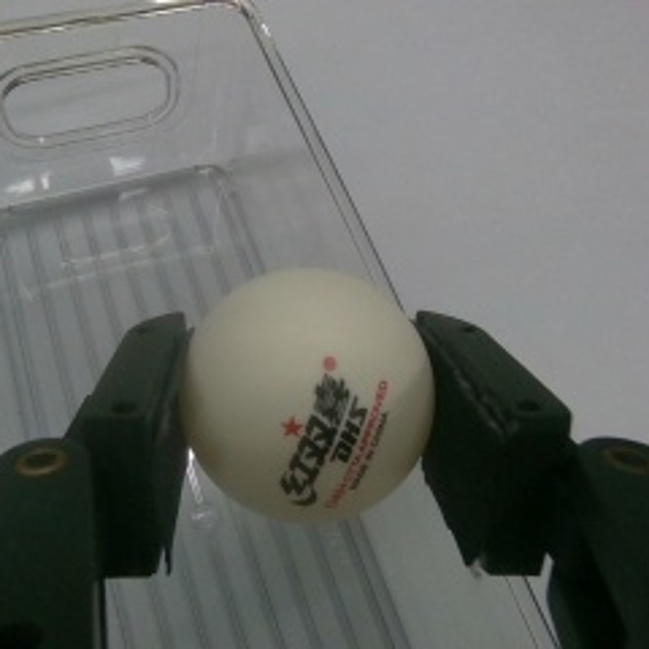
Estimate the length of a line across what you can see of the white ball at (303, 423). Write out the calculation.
Real size ≈ 3.3 cm
Endpoints: (294, 517), (319, 272)
Apparent size = sqrt((319 - 294)^2 + (517 - 272)^2) = 246 px
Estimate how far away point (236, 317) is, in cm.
7.8
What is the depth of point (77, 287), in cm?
20.7
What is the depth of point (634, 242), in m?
0.233
